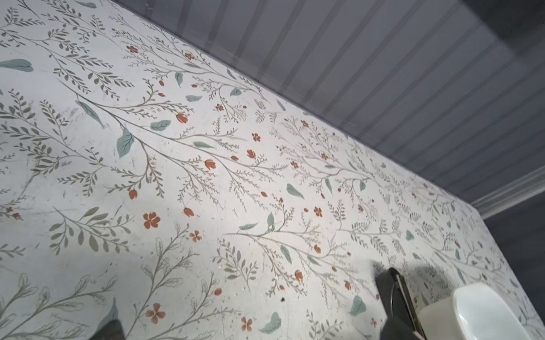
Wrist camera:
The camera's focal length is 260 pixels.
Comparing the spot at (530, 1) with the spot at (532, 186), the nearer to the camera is the spot at (530, 1).
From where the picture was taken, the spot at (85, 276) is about 186 mm away.
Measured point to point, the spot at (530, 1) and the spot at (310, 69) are 355 mm apart.
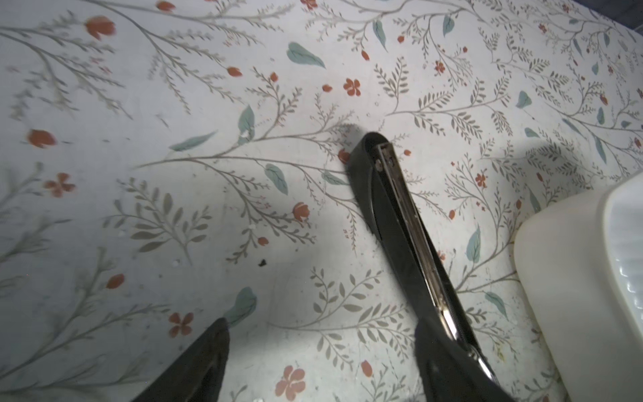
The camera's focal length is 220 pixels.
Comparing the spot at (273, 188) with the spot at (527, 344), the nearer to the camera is the spot at (273, 188).
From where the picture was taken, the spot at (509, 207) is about 213 mm away.
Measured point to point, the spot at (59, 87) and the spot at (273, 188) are 129 mm apart.
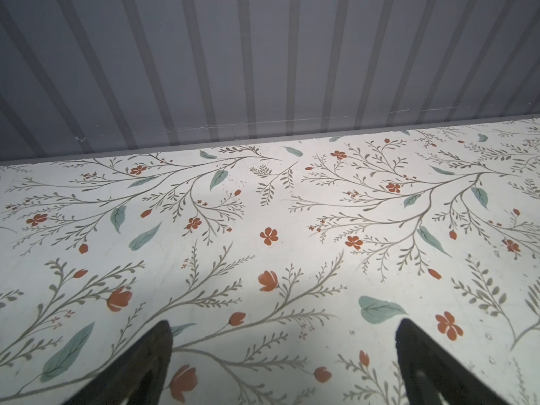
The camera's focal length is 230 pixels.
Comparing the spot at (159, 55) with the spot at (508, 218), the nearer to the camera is the spot at (508, 218).
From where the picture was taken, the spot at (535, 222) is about 203 mm away.
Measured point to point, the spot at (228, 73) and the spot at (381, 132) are 223 mm apart.
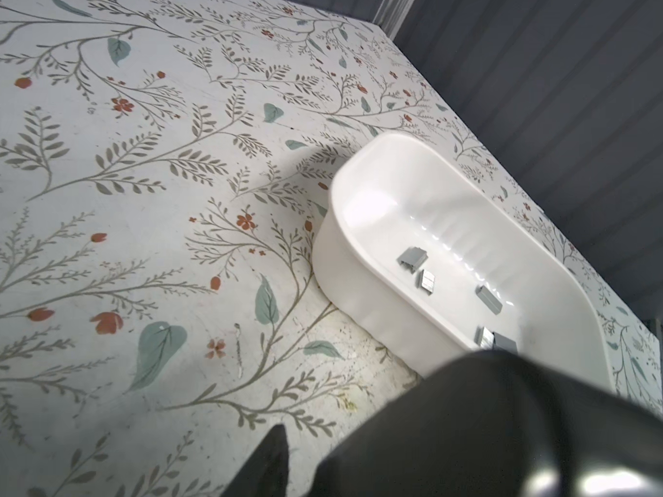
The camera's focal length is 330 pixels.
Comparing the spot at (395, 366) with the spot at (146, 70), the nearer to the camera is the spot at (395, 366).
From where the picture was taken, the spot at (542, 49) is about 503 mm away.
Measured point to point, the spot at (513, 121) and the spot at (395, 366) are 535 mm apart.
